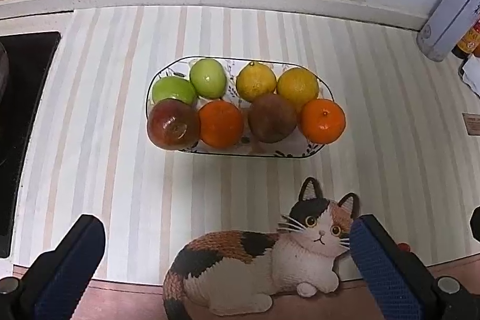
The apple located at <171, 120> width?
A: 6.4 centimetres
B: 3.1 centimetres
C: 13.3 centimetres
D: 27.7 centimetres
A: 6.4 centimetres
Need to know the nearer one: the apple located at <171, 120> or the oval fruit bowl.
A: the oval fruit bowl
B: the apple
B: the apple
